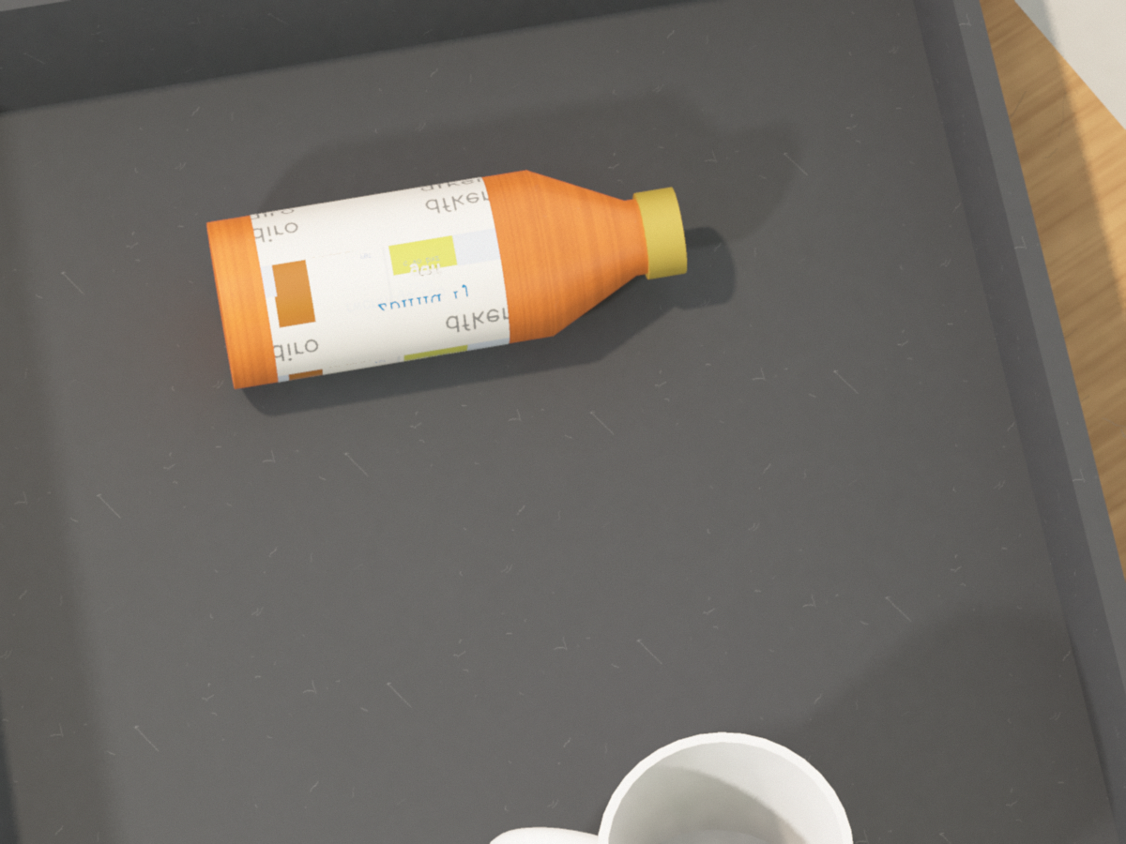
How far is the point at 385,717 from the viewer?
1618mm

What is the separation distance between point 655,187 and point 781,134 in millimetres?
49

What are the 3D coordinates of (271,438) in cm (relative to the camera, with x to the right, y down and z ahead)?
(-10.0, 0.6, 165.9)

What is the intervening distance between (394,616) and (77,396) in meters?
0.137

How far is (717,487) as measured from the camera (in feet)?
5.423

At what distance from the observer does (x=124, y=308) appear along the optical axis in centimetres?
167.9

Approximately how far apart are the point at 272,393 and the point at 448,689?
125mm

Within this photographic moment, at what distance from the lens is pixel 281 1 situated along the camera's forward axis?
65.90 inches

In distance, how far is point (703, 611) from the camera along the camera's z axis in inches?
64.34

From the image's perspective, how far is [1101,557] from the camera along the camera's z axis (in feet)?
5.136

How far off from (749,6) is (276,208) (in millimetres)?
186

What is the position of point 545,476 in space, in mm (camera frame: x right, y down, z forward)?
(-6, 19, 1654)

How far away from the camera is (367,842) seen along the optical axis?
160.1 centimetres

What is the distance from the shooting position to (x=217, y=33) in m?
1.686
